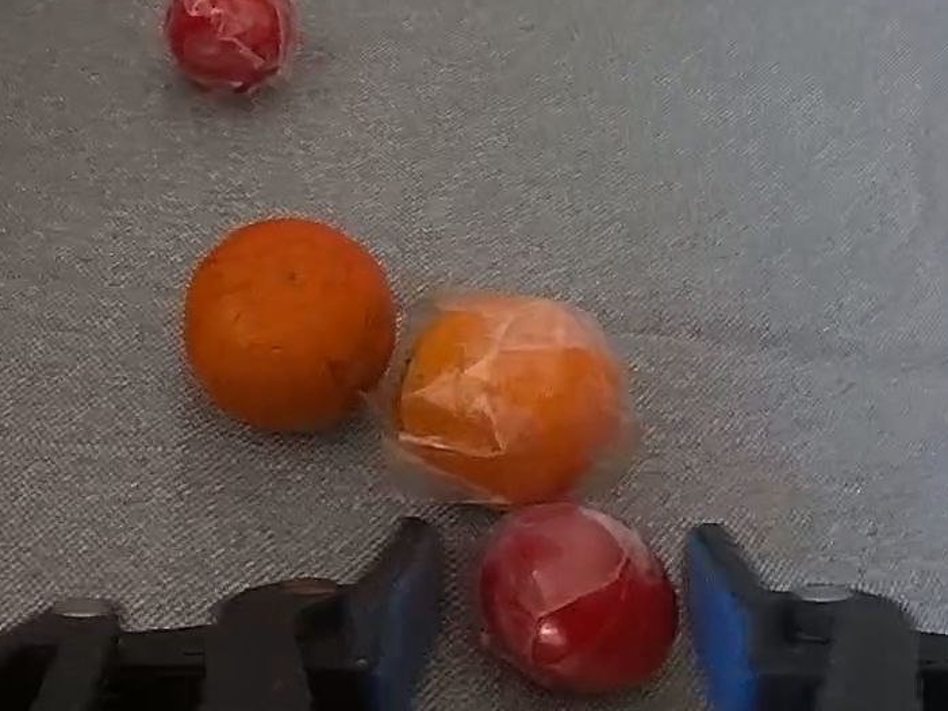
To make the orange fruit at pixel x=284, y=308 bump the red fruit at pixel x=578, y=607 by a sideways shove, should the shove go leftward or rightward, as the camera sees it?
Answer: rightward
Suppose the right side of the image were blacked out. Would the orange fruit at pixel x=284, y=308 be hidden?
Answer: no
